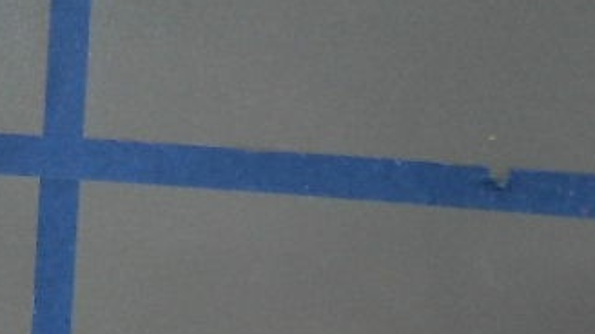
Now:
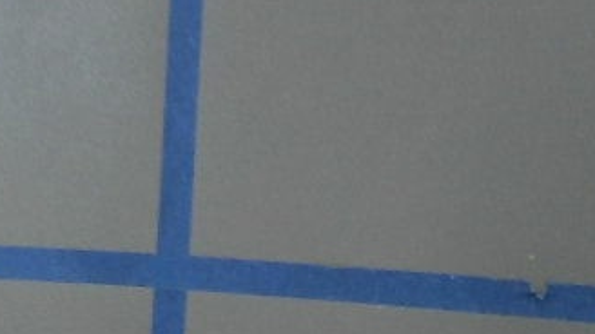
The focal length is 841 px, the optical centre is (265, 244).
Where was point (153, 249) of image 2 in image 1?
[39, 131]
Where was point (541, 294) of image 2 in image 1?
[502, 183]
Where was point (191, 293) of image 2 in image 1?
[85, 183]
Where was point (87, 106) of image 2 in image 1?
out of view
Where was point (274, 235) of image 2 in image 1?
[185, 112]
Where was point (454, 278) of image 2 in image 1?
[399, 164]
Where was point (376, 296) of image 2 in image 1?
[306, 186]
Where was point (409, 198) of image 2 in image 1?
[346, 68]
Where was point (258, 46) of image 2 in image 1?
out of view
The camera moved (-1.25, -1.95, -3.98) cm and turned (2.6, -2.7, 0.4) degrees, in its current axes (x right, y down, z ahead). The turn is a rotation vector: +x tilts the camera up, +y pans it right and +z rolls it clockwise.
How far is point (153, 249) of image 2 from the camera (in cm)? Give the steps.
In image 1: (39, 131)
Lens distortion: small
With the camera's turn undone = (39, 131) rotated by (-2.6, 2.7, -0.4) degrees = (81, 172)
Shift in y = 172 − 249 = -77 px
Pixels from centre = 172 − 244 = -72 px
Depth = (focal length × move down − pixels from centre × move ahead) ÷ shift = (841 × (-1.95) − (-72) × (-3.98)) ÷ (-77) = (-1639.95 − 286.56) ÷ (-77) = -1926.51 ÷ (-77) = 25.0 cm
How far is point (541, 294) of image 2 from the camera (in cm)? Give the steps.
In image 1: (502, 183)
Lens distortion: small
With the camera's turn undone = (502, 183) rotated by (-2.6, 2.7, -0.4) degrees = (544, 219)
Shift in y = 219 − 294 = -75 px
Pixels from centre = 219 − 244 = -25 px
Depth = (focal length × move down − pixels from centre × move ahead) ÷ shift = (841 × (-1.95) − (-25) × (-3.98)) ÷ (-75) = (-1639.95 − 99.5) ÷ (-75) = -1739.45 ÷ (-75) = 23.2 cm
